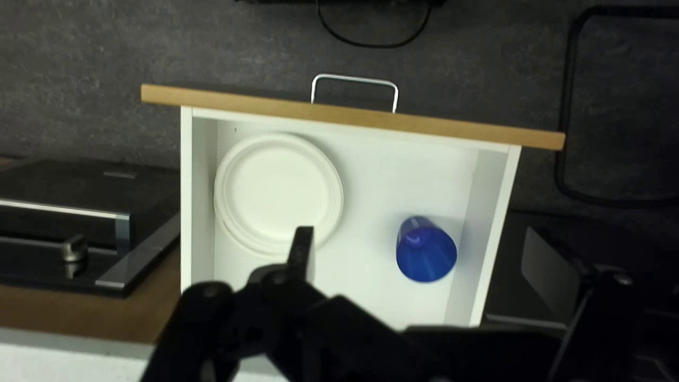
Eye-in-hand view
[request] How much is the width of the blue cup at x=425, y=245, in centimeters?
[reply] ~7.9 centimeters.
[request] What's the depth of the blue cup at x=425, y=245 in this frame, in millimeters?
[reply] ~494 millimeters.
